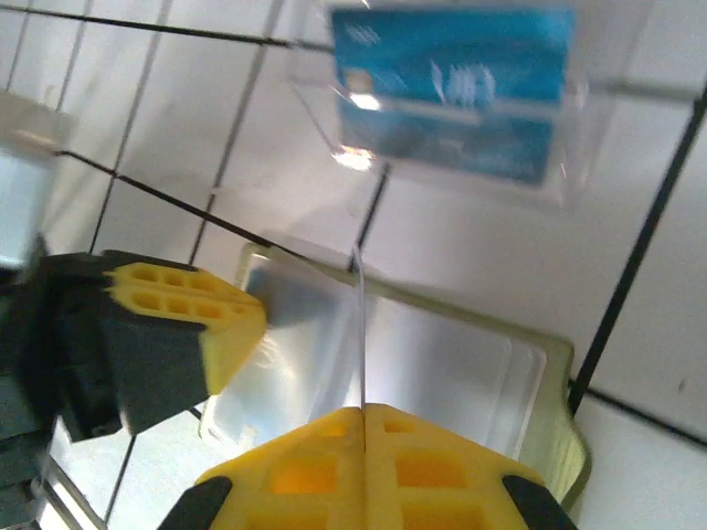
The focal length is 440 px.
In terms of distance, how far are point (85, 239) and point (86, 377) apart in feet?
0.601

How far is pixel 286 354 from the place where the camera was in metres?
0.193

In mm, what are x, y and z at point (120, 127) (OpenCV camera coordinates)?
(-158, -97, 295)

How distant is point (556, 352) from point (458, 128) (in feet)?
0.272

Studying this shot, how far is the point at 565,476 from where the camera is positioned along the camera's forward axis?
0.139m

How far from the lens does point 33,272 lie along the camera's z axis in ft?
0.529

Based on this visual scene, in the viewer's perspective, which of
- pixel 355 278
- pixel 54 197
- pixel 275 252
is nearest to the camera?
pixel 355 278

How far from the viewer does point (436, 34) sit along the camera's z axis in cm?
13.9

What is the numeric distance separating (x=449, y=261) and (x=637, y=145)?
74mm

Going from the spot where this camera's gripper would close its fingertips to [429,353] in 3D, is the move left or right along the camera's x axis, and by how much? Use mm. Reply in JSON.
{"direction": "right", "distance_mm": 27}

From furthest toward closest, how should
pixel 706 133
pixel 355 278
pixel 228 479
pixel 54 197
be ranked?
pixel 54 197 → pixel 355 278 → pixel 706 133 → pixel 228 479

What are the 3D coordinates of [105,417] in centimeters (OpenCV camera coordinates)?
(-9.8, 5.9, 17.2)

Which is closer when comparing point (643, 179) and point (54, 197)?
point (643, 179)

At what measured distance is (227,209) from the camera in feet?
0.775

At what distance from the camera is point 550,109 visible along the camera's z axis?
13.0 cm

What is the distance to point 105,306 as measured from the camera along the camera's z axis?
0.151 m

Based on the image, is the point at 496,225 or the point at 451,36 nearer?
the point at 451,36

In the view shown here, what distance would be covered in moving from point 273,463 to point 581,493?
12.2 centimetres

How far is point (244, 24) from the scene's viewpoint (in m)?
0.243

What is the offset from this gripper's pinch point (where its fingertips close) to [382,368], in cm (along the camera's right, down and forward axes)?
(0.9, 0.4, 7.7)

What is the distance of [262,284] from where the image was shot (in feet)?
0.673

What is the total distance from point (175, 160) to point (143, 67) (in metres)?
0.080

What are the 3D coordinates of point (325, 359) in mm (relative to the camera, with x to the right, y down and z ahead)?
(-12, 37, 182)

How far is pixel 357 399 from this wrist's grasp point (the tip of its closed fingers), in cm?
8.3

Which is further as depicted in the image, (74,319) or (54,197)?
(54,197)

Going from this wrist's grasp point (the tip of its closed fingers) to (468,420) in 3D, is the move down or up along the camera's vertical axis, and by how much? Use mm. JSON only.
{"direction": "down", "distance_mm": 19}

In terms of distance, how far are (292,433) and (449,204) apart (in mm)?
121
